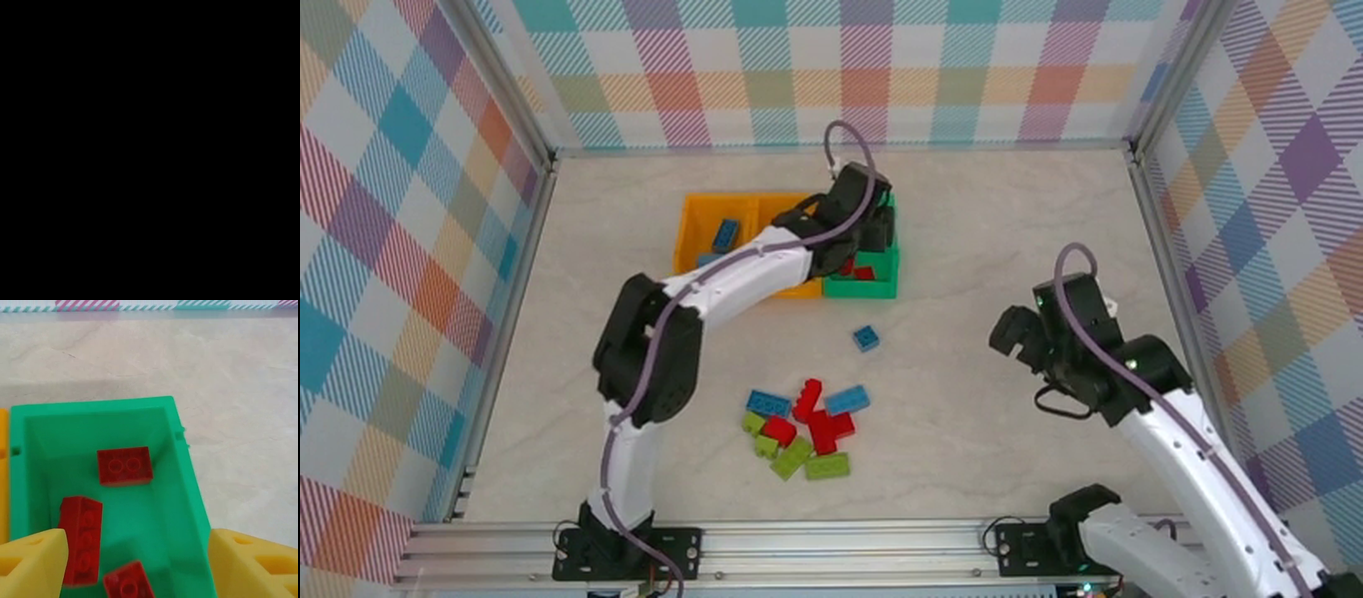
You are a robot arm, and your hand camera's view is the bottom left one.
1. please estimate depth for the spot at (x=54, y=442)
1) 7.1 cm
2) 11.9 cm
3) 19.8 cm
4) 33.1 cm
3)
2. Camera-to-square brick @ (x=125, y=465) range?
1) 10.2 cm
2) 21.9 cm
2)
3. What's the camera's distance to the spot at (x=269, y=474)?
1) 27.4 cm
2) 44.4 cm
1)
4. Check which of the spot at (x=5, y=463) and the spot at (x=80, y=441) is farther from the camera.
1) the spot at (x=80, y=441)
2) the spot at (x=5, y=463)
1)
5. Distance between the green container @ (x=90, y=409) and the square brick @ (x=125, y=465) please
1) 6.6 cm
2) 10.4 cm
1)
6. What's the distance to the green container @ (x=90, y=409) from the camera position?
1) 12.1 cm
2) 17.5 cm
2)
